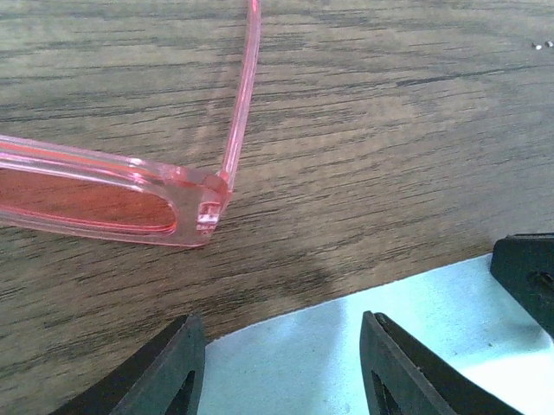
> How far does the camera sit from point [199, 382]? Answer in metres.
Approximately 0.091 metres.
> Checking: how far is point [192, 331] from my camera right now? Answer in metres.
Approximately 0.084 metres.
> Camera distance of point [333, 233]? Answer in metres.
Approximately 0.115 metres.
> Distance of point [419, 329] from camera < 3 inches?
No.
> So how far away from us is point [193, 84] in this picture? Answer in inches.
Approximately 4.4 inches.
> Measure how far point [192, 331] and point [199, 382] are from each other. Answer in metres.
Approximately 0.017 metres.
